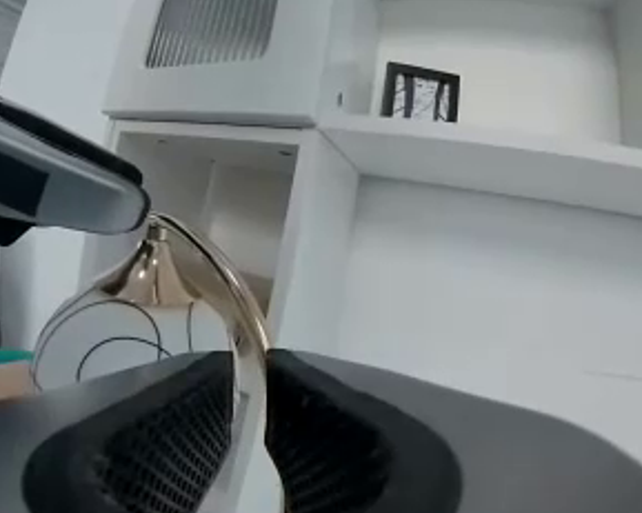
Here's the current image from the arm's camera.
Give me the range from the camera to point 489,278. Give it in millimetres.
481
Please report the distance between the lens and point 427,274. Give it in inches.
19.8
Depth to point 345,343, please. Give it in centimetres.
54.2
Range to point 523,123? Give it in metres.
0.446
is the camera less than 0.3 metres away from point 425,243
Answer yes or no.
no
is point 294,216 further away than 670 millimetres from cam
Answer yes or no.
no
